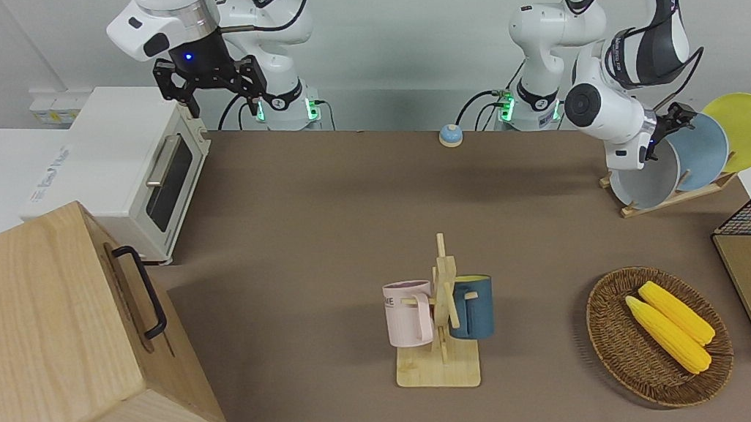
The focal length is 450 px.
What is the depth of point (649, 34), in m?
0.707
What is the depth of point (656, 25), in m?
0.705
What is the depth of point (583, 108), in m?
0.758
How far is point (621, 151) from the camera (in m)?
0.848
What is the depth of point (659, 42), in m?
0.696
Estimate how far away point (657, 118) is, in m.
0.858
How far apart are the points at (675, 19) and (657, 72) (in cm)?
9.1
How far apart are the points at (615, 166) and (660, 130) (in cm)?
10.9
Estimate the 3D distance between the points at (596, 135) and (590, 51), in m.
0.149
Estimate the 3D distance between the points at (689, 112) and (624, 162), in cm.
18.0
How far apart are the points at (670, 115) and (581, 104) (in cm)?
25.2
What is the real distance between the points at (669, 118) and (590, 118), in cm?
25.2
